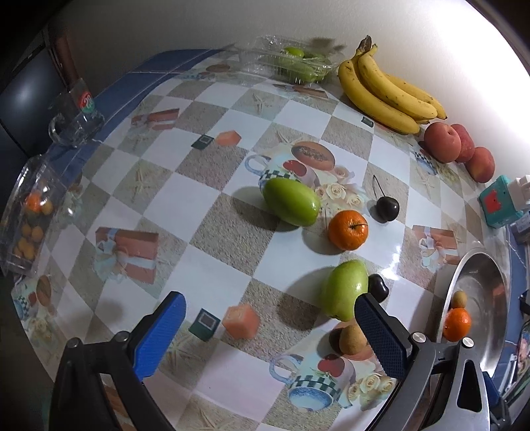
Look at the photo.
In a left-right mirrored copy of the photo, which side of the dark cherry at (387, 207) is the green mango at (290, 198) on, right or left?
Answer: right
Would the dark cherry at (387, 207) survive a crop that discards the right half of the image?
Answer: no
